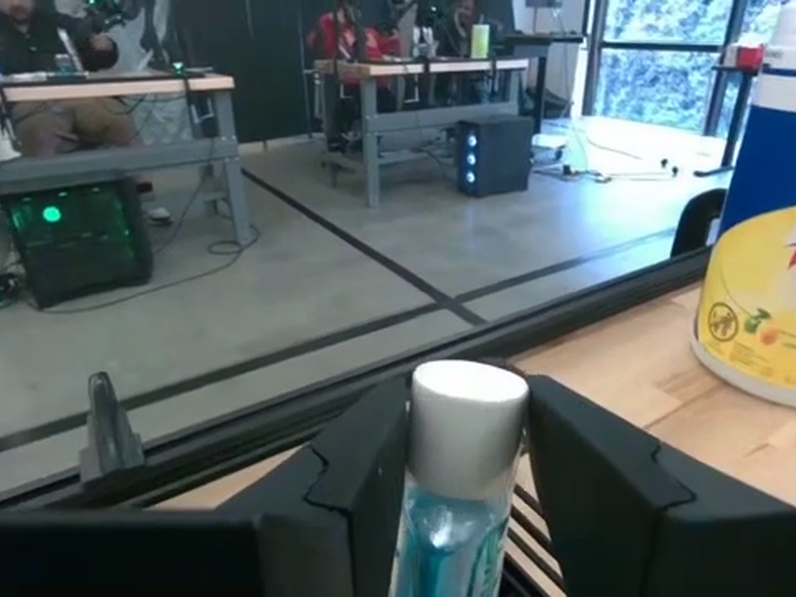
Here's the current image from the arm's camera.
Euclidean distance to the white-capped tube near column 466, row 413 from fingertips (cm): 1.5
